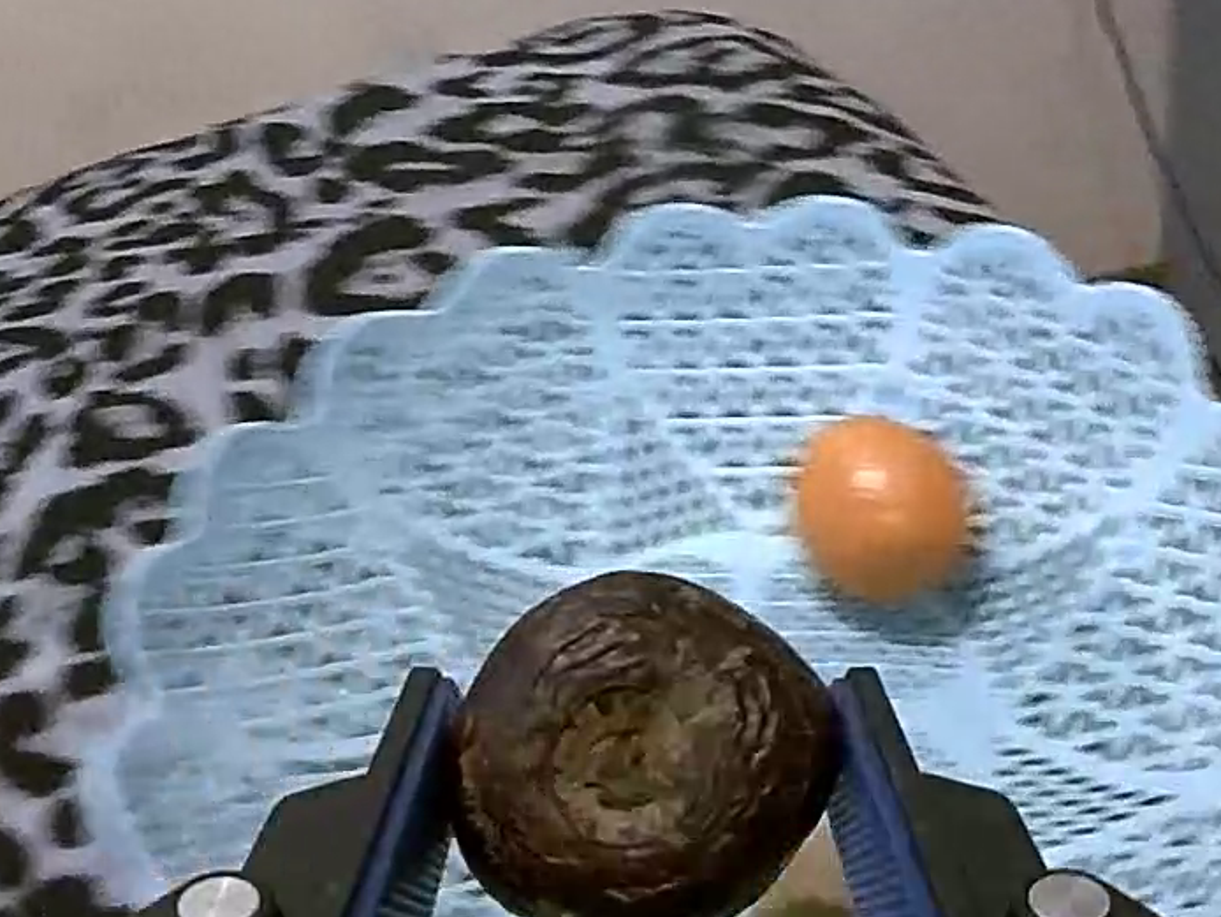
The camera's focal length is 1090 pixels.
distance from camera to the dark brown wrinkled fruit at <643, 759>	4.0 inches
gripper opening for the orange fruit at <880, 504>	1.5 inches
deeper object, the light blue lattice basket at <1140, 773> vs the orange fruit at <880, 504>	the orange fruit
